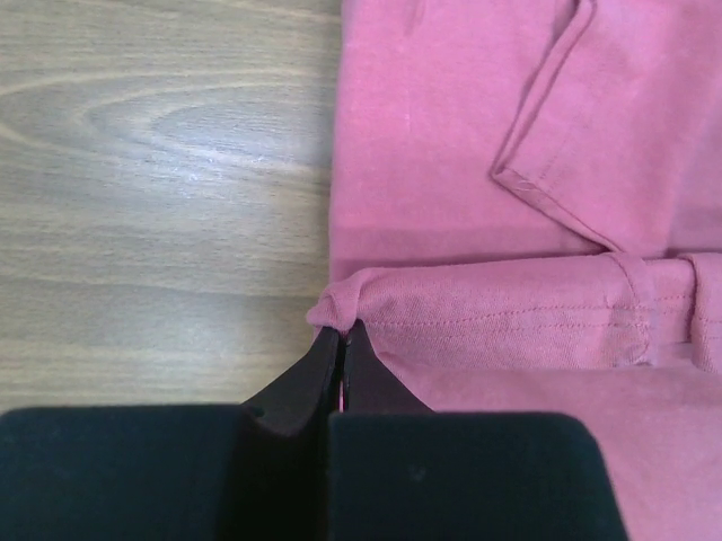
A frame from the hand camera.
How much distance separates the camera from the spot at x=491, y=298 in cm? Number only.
15.8
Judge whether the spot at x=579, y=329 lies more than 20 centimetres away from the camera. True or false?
False.
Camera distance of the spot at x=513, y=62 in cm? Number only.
17.1
